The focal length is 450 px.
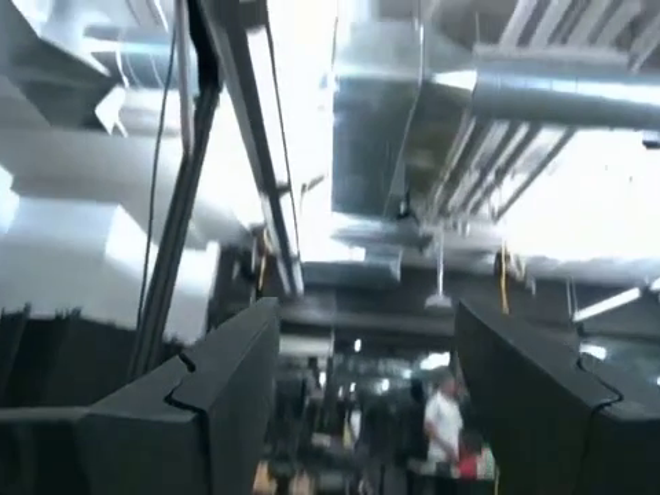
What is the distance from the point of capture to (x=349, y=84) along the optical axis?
252.0 centimetres

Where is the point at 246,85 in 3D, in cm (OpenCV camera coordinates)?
(-36.4, -70.8, 195.9)

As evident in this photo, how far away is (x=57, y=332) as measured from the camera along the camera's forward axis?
11.558ft

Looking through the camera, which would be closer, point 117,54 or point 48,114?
point 117,54

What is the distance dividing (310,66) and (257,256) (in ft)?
8.092

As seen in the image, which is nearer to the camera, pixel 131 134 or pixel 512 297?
pixel 131 134

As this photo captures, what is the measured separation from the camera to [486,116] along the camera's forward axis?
95.08 inches

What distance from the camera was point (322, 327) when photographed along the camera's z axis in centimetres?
468.2

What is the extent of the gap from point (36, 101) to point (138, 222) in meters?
1.512

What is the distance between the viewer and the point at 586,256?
4.286m

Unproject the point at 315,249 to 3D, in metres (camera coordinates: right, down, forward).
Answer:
(-0.141, 0.020, 4.456)

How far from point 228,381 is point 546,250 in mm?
4695

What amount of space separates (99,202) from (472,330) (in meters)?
4.401

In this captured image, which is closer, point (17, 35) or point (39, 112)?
point (17, 35)

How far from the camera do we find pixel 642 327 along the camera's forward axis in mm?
4419

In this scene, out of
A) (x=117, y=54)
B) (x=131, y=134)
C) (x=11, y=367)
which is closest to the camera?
(x=117, y=54)

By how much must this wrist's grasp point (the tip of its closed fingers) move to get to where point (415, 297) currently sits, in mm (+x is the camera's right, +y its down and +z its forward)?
(914, 520, 4694)

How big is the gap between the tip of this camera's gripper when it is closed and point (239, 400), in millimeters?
44

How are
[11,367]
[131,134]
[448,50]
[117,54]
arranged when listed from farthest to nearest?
[11,367] > [131,134] > [117,54] > [448,50]

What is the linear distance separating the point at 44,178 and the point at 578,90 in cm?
394.2

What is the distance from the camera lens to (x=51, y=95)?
2738 mm

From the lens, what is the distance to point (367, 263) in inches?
178.62

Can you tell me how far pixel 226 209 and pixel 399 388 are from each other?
2360 millimetres

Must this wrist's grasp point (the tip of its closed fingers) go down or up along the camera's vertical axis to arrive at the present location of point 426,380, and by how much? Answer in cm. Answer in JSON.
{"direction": "down", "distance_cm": 128.4}

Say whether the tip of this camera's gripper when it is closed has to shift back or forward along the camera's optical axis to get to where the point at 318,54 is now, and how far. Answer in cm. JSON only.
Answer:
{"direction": "forward", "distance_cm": 229.0}

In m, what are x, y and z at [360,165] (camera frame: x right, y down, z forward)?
(0.227, -0.597, 3.263)

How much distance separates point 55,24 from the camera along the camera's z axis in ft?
7.908
